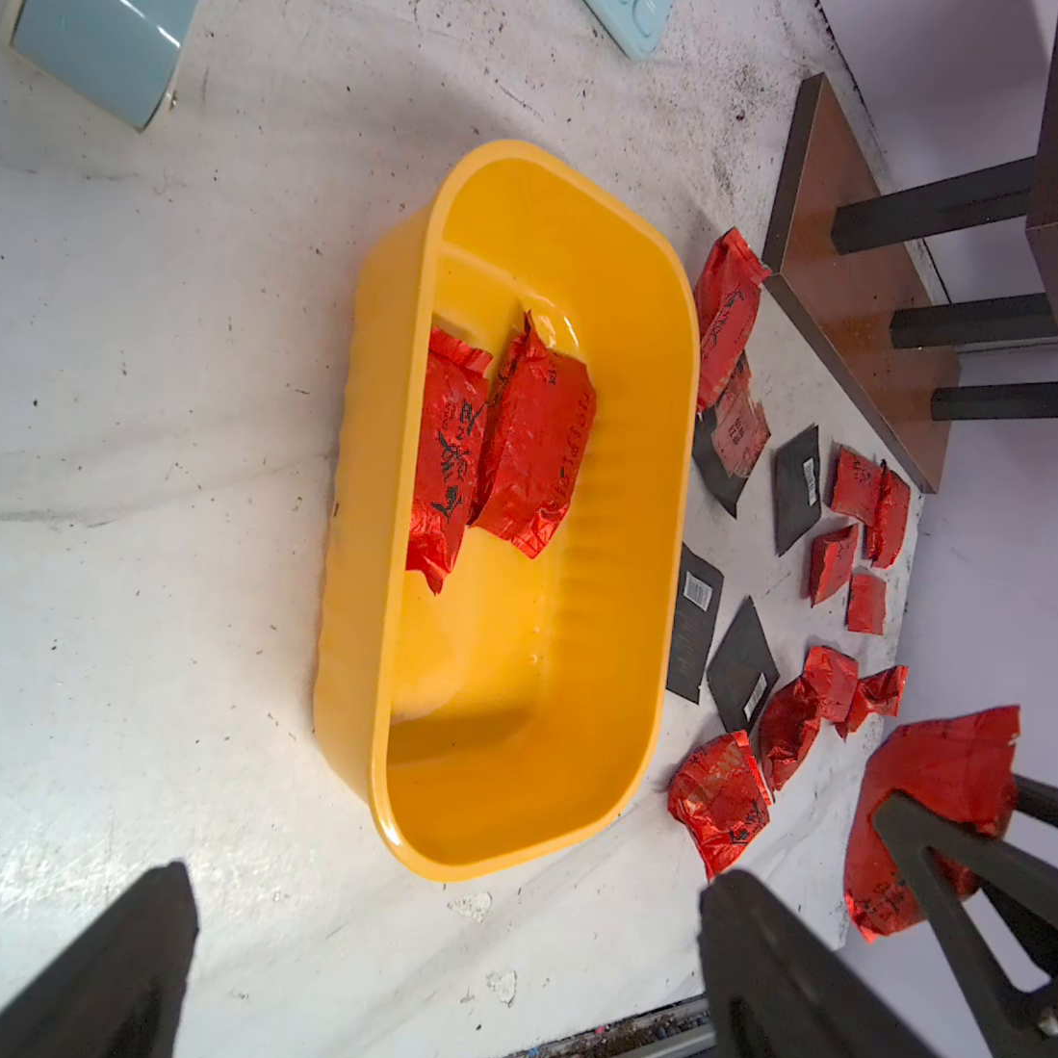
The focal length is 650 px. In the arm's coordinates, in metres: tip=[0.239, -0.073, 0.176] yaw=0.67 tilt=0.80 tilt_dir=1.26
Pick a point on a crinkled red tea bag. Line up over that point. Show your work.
Crinkled red tea bag: at (937, 800)
Going straight down, the gripper lands at: (140, 677)
Gap right in the image: about 0.200 m
Gap up in the image: about -0.040 m
Image right, in the arm's axes = (cos(yaw), sin(yaw)) = (cos(0.67), sin(0.67)) = (0.784, 0.621)
Image up, in the arm's axes = (-sin(yaw), cos(yaw)) = (-0.621, 0.784)
Move = gap right * image right + gap up * image up = 0.200 * (0.784, 0.621) + (-0.040) * (-0.621, 0.784) = (0.182, 0.093) m
New position = tip + move = (0.239, -0.073) + (0.182, 0.093) = (0.421, 0.020) m
Length of the move = sqrt(0.182^2 + 0.093^2) = 0.204 m
Lined up before moving (within 0.02 m)? 0.204 >= 0.02, so no
